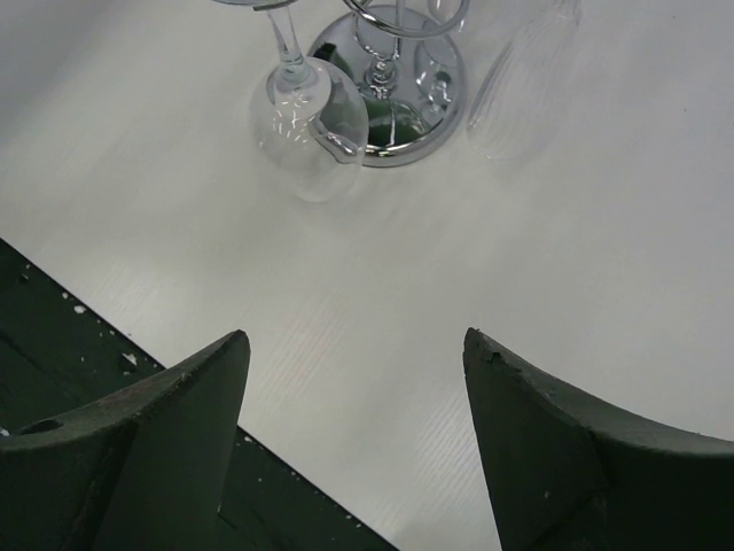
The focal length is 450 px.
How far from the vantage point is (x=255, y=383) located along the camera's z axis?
1.218ft

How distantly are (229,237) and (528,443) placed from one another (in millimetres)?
342

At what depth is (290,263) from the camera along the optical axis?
385 mm

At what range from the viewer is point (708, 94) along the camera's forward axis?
0.396m

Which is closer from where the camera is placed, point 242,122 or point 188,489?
point 188,489

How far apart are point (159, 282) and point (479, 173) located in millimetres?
293

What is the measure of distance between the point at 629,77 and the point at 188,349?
1.494 ft

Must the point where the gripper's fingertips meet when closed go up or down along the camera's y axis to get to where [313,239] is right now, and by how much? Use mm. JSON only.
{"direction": "up", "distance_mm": 55}

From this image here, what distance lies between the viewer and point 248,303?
381 millimetres

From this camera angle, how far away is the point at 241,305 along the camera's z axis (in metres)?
0.381

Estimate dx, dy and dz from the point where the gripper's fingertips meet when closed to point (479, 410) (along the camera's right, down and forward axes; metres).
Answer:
(0.036, 0.017, -0.020)

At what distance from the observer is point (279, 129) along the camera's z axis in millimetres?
258

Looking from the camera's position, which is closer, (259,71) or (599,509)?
(599,509)

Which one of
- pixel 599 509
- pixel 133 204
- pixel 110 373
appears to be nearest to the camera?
pixel 599 509

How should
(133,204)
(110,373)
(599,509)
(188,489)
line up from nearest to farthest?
(599,509), (188,489), (110,373), (133,204)

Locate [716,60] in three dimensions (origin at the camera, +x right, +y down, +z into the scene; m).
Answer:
(0.314, -0.197, 0.400)

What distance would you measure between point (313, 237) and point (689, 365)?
0.329 m

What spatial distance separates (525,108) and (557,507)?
388 mm

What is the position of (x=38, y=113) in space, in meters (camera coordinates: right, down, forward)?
(-0.305, -0.155, 0.413)

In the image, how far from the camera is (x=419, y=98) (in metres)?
0.388

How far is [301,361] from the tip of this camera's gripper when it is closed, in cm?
23.4

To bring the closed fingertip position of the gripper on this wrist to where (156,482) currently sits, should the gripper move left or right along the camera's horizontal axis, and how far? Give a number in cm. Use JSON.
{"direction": "left", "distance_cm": 3.5}

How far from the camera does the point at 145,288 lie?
1.266 feet

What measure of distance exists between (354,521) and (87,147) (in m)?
0.401

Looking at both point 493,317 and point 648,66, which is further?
point 648,66

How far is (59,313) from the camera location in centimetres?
38.2

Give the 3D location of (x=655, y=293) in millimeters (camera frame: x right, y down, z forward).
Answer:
(242, 12, 373)
